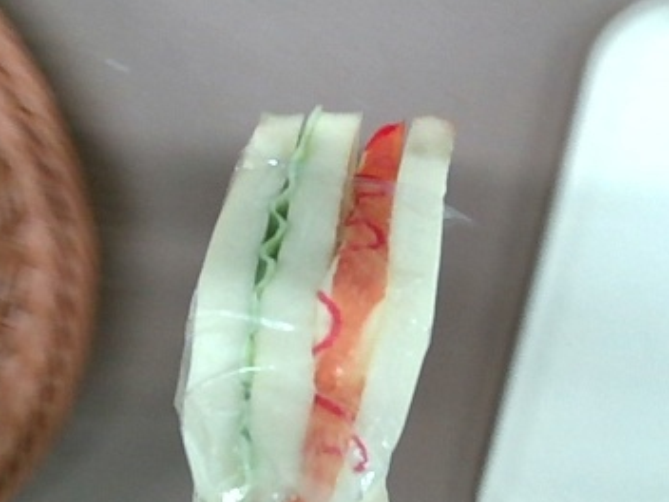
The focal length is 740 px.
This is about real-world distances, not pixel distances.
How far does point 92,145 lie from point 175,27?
0.195 ft

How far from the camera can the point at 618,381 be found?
1.130ft

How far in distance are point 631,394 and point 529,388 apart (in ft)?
0.165

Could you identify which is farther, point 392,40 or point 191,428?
point 392,40

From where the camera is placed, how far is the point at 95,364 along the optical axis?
1.090ft

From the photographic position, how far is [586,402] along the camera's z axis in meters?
0.346

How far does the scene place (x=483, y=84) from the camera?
31.0 cm

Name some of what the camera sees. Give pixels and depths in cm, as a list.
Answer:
- sandwich [320,318]: 13.6 cm

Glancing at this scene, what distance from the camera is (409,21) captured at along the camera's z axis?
0.302 meters

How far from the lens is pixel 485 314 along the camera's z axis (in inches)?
13.18

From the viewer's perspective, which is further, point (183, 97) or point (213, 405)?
point (183, 97)

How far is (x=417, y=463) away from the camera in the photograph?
35.3 cm

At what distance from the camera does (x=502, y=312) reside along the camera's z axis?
0.335 meters

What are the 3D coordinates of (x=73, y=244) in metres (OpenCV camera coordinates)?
(-0.094, -0.002, 0.265)

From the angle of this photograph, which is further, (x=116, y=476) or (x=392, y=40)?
(x=116, y=476)

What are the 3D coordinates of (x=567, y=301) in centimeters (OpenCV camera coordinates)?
(10.6, 2.3, 33.3)

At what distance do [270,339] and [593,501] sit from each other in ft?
0.939
